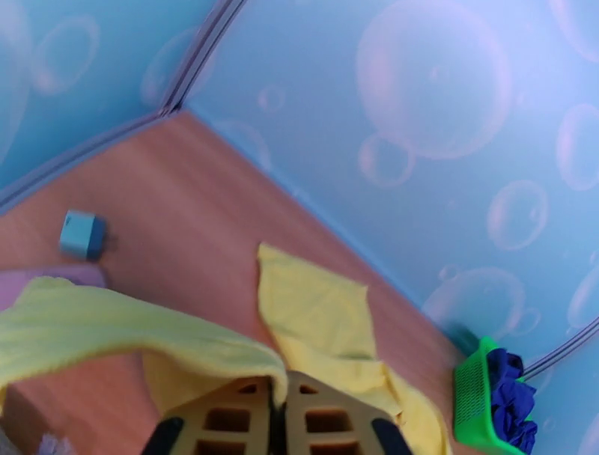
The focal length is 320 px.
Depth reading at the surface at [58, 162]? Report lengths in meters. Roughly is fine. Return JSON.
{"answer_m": 0.36}

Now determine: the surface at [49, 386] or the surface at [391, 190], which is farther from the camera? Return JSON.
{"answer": "surface at [391, 190]"}

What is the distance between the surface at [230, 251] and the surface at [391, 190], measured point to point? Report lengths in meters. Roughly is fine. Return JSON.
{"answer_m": 0.33}

